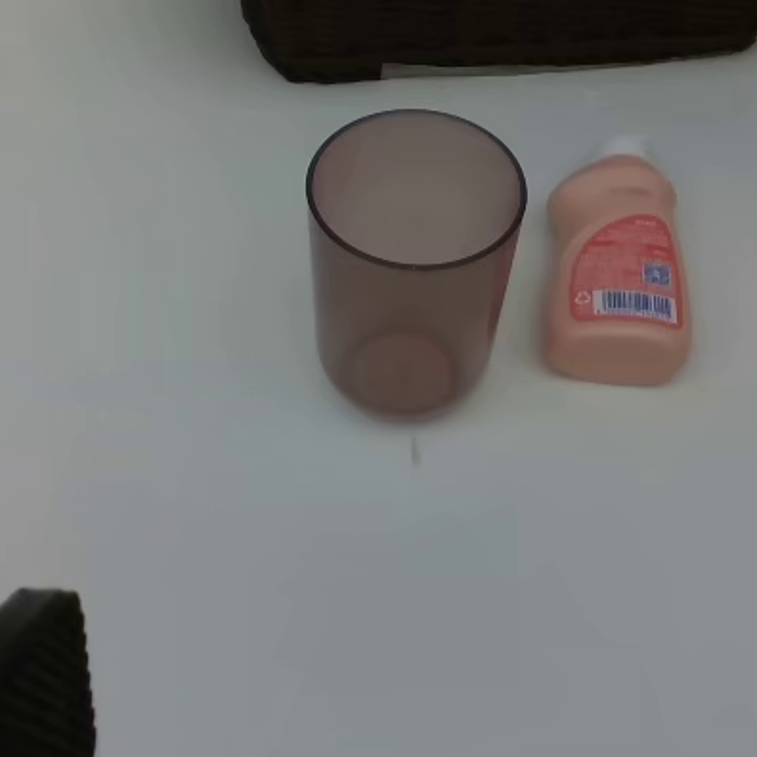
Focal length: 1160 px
### If y increases upward from the bottom of the image, is the y of the pink bottle near x=618, y=322 minus the y of the mauve cup negative or positive?
negative

### Turning the photo 90 degrees so its right edge becomes the bottom, would the pink bottle near x=618, y=322 be below or above the gripper?
below

### If the mauve cup were moved slightly leftward in the frame, would it get farther from the pink bottle near x=618, y=322 in the image?
yes

